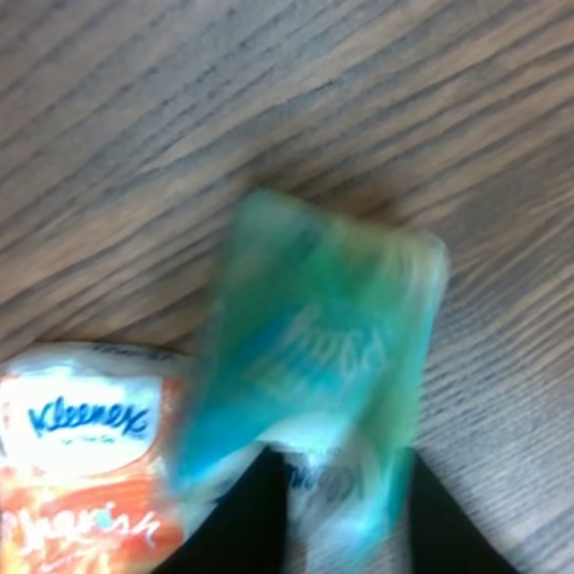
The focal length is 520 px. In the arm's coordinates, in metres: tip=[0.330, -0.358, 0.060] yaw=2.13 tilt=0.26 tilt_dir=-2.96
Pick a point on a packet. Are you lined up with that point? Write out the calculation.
Packet: pixel (83, 397)
Where the gripper would land: (319, 353)
Offset right in the picture ≈ -0.059 m
Offset up in the picture ≈ -0.001 m
Picture right, in the arm's axes = (cos(yaw), sin(yaw)) = (cos(2.13), sin(2.13)) = (-0.531, 0.848)
Picture up, in the arm's axes = (-sin(yaw), cos(yaw)) = (-0.848, -0.531)
Move = offset right * picture right + offset up * picture up = -0.059 * (-0.531, 0.848) + (-0.001) * (-0.848, -0.531) = (0.032, -0.050) m
New position = tip + move = (0.330, -0.358) + (0.032, -0.050) = (0.362, -0.408) m
Length of the move = sqrt(0.032^2 + (-0.050)^2) = 0.059 m
Lined up (within 0.02 m)? 0.059 >= 0.02, so no
